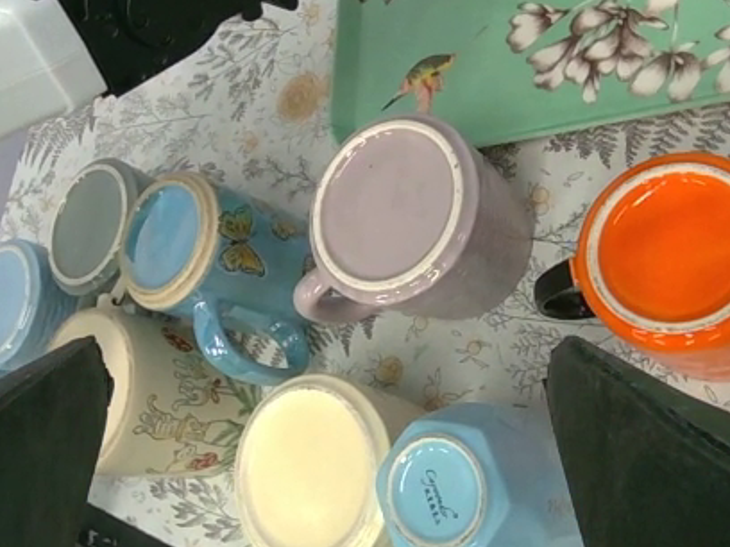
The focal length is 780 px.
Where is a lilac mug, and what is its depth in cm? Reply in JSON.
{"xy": [419, 213], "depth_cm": 38.4}
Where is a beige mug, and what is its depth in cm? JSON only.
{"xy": [178, 412], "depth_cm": 46.7}
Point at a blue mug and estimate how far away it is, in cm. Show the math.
Pixel: (213, 249)
Opposite edges: (195, 338), (259, 202)
Size in the image = √((259 - 195)² + (338 - 202)²) = 150 px
Actual size ≈ 9.0 cm
Distance = focal length × actual size / size in the image = 780 × 9.0 / 150 = 46.8 cm
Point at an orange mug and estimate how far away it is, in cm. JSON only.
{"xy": [698, 276], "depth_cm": 29.9}
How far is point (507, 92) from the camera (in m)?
0.462
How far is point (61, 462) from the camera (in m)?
0.124
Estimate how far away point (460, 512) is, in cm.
30.7
